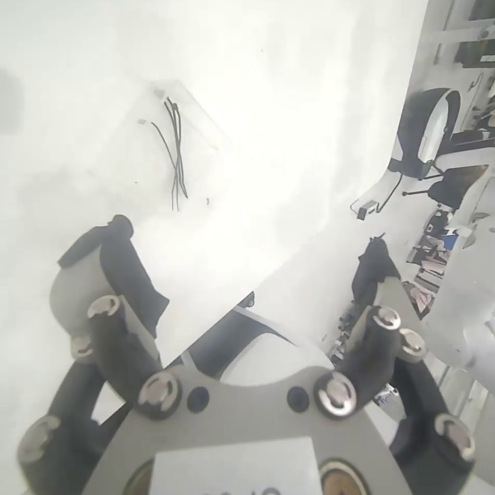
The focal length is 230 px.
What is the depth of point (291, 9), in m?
0.249
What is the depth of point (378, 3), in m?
0.336
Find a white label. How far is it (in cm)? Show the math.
Position in the image: (272, 475)
Opposite edges: (153, 474), (318, 474)
Span in pixels = 318 − 153 = 165 px
True span ≈ 3.3 cm
Distance = focal length × true span ÷ span in pixels = 230 × 3.3 ÷ 165 = 4.6 cm
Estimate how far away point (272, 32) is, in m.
0.246
